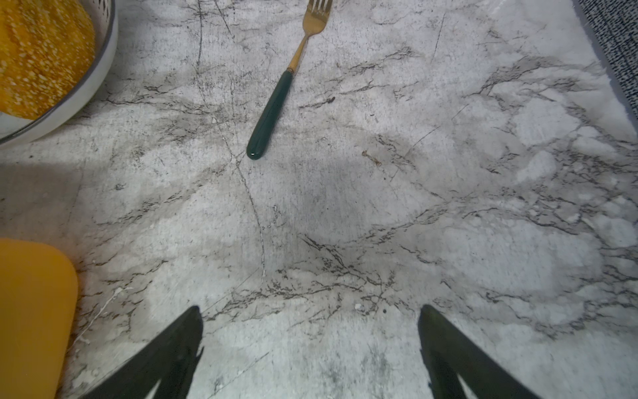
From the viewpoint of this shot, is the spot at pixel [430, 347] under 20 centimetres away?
yes

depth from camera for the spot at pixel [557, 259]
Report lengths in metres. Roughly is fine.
0.17 metres

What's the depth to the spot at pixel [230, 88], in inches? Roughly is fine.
8 inches

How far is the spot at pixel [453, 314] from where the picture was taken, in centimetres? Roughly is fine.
16 centimetres

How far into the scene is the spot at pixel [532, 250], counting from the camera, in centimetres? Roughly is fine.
17 centimetres

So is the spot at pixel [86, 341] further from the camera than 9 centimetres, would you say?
yes

